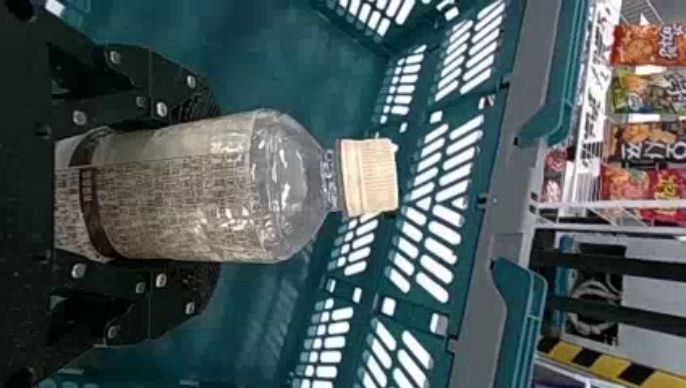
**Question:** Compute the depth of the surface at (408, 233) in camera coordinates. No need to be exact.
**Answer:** About 292 millimeters from the camera.

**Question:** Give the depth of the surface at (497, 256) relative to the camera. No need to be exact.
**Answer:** About 214 millimeters from the camera.

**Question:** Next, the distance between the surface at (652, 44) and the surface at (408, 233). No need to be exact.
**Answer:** It's about 1316 millimeters.

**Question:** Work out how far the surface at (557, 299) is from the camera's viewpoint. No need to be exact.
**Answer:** Somewhere near 1374 millimeters.

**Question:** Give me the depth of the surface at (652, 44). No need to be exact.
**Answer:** The surface at (652, 44) sits about 1100 millimeters away.

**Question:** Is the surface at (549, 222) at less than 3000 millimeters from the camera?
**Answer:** yes

